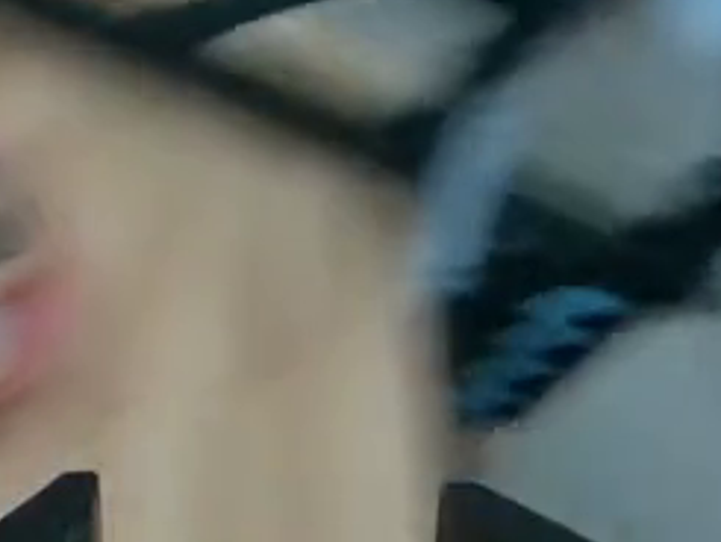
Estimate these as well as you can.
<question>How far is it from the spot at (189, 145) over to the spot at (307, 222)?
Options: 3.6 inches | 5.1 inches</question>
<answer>3.6 inches</answer>
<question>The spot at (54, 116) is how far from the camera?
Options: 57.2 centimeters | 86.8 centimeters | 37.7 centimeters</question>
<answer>57.2 centimeters</answer>
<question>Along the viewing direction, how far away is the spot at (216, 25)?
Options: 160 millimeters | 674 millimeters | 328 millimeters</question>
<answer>674 millimeters</answer>
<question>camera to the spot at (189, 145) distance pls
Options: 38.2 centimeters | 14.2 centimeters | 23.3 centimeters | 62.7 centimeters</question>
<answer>62.7 centimeters</answer>
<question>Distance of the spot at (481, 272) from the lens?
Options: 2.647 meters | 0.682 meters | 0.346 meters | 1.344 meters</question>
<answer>0.682 meters</answer>
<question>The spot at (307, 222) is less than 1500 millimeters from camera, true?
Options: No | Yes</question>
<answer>Yes</answer>
